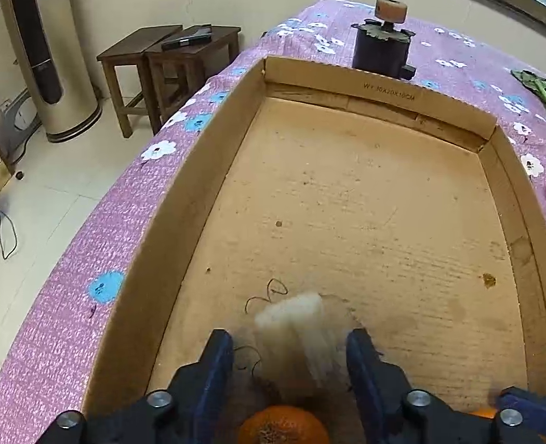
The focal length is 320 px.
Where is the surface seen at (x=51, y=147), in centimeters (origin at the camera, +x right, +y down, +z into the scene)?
(-127.6, -46.3, 149.3)

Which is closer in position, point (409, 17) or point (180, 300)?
point (180, 300)

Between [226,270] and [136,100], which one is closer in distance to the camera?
[226,270]

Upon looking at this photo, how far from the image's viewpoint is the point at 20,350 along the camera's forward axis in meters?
0.12

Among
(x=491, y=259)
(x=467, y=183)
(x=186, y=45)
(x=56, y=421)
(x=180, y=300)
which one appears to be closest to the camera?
(x=56, y=421)

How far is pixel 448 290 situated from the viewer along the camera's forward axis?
0.15 metres

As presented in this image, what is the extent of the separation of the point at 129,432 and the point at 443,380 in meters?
0.13

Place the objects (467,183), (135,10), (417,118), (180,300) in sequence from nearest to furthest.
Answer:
(180,300)
(467,183)
(417,118)
(135,10)

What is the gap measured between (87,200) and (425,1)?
1.60m

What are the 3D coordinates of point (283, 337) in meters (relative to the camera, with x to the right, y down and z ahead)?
(0.003, 0.040, 0.106)

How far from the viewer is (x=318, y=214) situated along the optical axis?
175 mm

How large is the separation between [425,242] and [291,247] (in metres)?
0.08

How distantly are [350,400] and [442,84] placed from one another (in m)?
0.36

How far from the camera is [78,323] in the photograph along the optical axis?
13.3 centimetres

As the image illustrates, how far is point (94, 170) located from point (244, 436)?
154.8 cm

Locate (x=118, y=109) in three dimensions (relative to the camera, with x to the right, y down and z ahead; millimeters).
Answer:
(-739, -554, 1350)

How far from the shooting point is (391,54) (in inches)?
11.09

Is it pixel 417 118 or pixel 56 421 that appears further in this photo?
pixel 417 118

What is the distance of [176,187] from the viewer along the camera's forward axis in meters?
0.14

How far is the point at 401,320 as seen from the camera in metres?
0.14

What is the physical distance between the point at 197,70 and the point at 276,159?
116.0 cm

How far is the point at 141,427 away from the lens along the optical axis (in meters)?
0.06

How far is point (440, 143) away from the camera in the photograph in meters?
0.24
